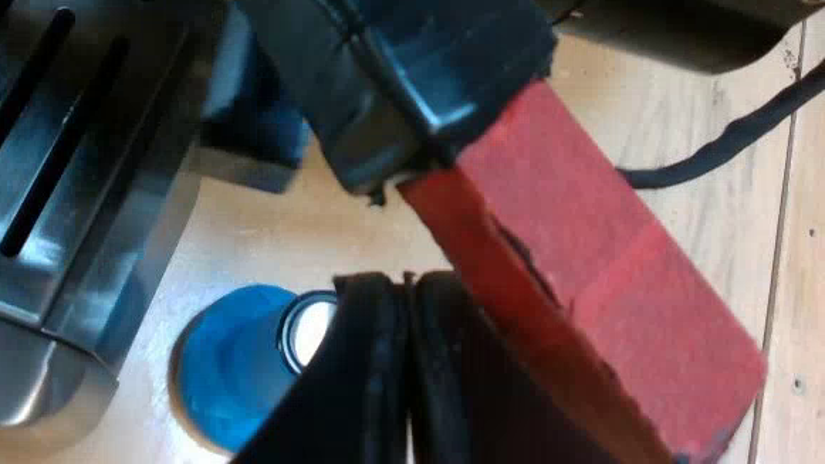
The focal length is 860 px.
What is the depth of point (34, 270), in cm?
20.4
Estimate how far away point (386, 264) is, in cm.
29.8
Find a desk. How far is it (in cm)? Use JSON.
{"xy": [257, 237], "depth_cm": 28.4}
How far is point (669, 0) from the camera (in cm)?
17.7
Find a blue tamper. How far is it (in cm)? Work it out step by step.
Position in the image: (232, 372)
Edge pixels: (187, 425), (288, 290)
Apparent size = √((288 - 187)² + (425 - 290)²) = 169 px
Actual size ≈ 4.9 cm
Distance = focal length × actual size / apparent size = 860 × 4.9 / 169 = 24.9 cm
